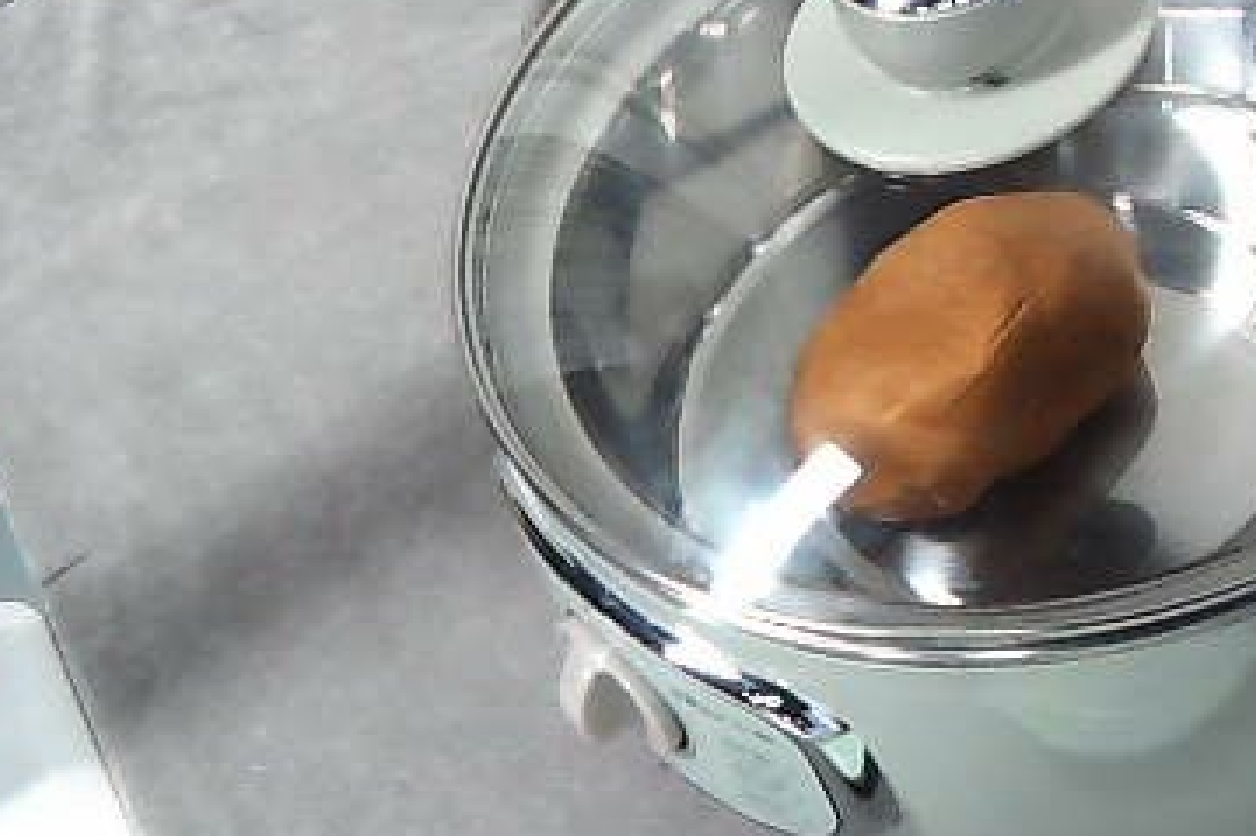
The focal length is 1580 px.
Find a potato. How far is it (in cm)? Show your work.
Position in the image: (998, 323)
Opposite edges: (846, 450), (1120, 227)
Apparent size = sqrt((1120 - 846)**2 + (450 - 227)**2) = 353 px
Actual size ~ 8.2 cm
Distance from the camera = focal length * actual size / apparent size = 1580 * 8.2 / 353 = 36.7 cm
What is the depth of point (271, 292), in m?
0.585
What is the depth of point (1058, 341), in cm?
35.6
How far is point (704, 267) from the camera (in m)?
0.432
